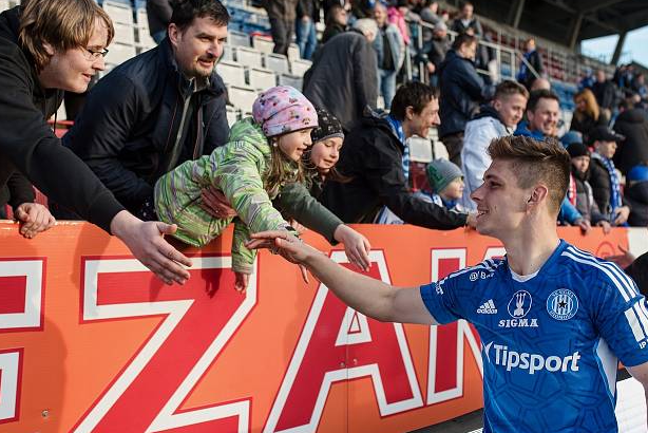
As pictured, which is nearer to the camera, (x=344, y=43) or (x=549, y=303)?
(x=549, y=303)

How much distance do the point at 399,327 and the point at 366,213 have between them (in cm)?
80

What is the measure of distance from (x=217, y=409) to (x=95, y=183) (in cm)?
117

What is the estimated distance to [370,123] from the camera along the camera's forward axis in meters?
3.77

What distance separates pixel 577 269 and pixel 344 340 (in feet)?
4.66

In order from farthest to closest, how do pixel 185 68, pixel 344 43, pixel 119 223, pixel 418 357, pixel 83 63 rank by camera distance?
pixel 344 43 → pixel 418 357 → pixel 185 68 → pixel 83 63 → pixel 119 223

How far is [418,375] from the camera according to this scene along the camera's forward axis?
3.41m

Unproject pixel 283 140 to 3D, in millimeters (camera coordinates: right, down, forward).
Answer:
(-152, -283, 2383)

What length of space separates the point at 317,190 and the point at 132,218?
7.50 ft

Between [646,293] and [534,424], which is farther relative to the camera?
[646,293]

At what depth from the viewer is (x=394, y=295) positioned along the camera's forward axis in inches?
86.7

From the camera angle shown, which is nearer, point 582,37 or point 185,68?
point 185,68

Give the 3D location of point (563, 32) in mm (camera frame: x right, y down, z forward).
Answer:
(12643, -9729, 33627)

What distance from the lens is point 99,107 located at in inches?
106

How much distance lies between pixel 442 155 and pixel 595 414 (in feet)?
27.9

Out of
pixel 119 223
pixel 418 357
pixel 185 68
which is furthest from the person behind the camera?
pixel 418 357

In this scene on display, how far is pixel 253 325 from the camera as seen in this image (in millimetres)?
2618

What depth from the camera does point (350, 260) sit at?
2.40 metres

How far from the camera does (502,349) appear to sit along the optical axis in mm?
1912

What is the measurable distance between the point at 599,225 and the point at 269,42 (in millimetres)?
8068

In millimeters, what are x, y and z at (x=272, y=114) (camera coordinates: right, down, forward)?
(-190, -378, 2366)

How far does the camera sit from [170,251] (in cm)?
156

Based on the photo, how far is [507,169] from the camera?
198 cm
